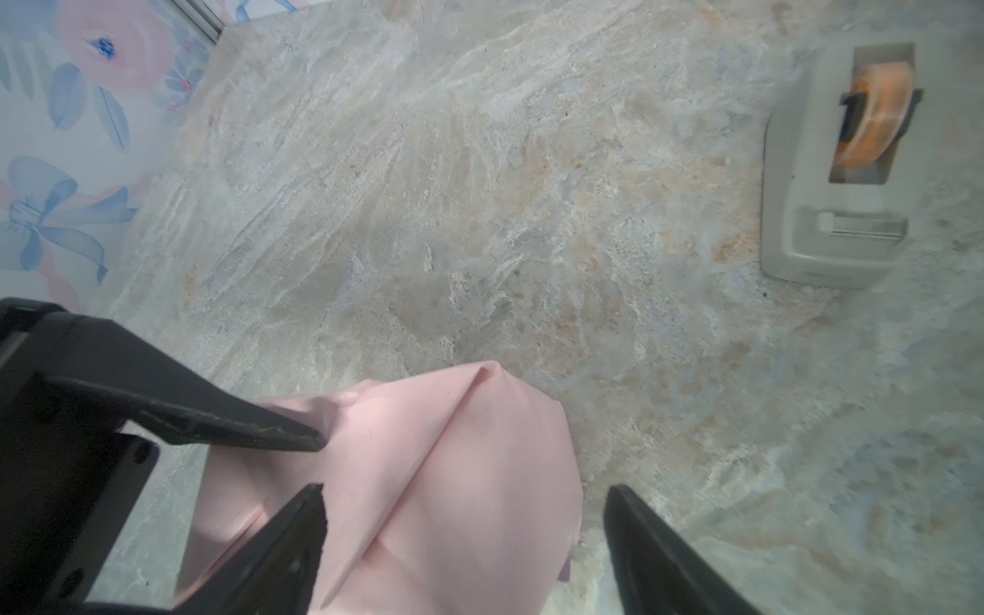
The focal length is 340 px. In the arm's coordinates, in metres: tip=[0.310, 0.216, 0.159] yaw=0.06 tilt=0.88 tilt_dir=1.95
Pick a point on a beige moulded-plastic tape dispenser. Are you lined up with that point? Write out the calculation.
Beige moulded-plastic tape dispenser: at (856, 126)
Spot straight below the gripper: (542, 468)
Offset right in the picture ≈ 0.176 m
Offset up in the picture ≈ 0.154 m
Picture right, in the arm's axes = (cos(yaw), sin(yaw)) = (cos(0.06), sin(0.06)) = (0.998, 0.060)
Picture up, in the arm's axes = (-sin(yaw), cos(yaw)) = (-0.060, 0.998)
Move = offset right · picture right + offset up · picture up = 0.176 · (0.998, 0.060) + 0.154 · (-0.060, 0.998) = (0.166, 0.164) m
Target = tip + move = (0.310, 0.216) + (0.166, 0.164) = (0.476, 0.380) m
Length of the move = √(0.166² + 0.164²) = 0.233 m
Lined up (within 0.02 m)? 0.233 ≥ 0.02, so no
